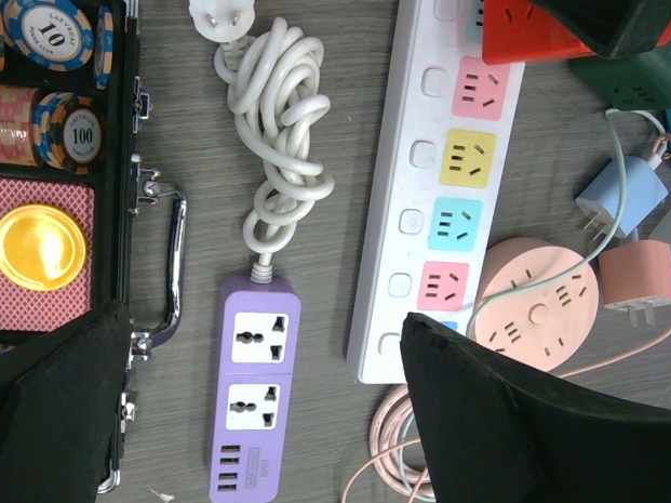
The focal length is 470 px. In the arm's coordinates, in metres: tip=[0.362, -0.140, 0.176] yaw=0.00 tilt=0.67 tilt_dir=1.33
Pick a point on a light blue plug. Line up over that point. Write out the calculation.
Light blue plug: at (647, 192)
Spot straight below the gripper: (223, 234)
Offset right in the image ≈ 0.296 m
Offset up in the image ≈ 0.026 m
Image right, in the arm's axes = (cos(yaw), sin(yaw)) = (cos(0.00), sin(0.00)) = (1.000, 0.000)
Image up, in the arm's axes = (-sin(yaw), cos(yaw)) = (0.000, 1.000)
Move = offset right * image right + offset up * image up = 0.296 * (1.000, 0.000) + 0.026 * (0.000, 1.000) = (0.296, 0.026) m
Target = tip + move = (0.362, -0.140) + (0.296, 0.026) = (0.658, -0.114) m
Length of the move = sqrt(0.296^2 + 0.026^2) = 0.297 m
Lined up before the move (within 0.02 m)? 0.297 >= 0.02, so no
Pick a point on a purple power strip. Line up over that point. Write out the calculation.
Purple power strip: at (246, 457)
Spot straight below the gripper: (223, 234)
Offset right in the image ≈ 0.009 m
Offset up in the image ≈ -0.150 m
Image right, in the arm's axes = (cos(yaw), sin(yaw)) = (cos(0.00), sin(0.00)) = (1.000, 0.000)
Image up, in the arm's axes = (-sin(yaw), cos(yaw)) = (0.000, 1.000)
Move = offset right * image right + offset up * image up = 0.009 * (1.000, 0.000) + (-0.150) * (0.000, 1.000) = (0.009, -0.150) m
Target = tip + move = (0.362, -0.140) + (0.009, -0.150) = (0.371, -0.290) m
Length of the move = sqrt(0.009^2 + (-0.150)^2) = 0.150 m
Lined up before the move (within 0.02 m)? 0.150 >= 0.02, so no
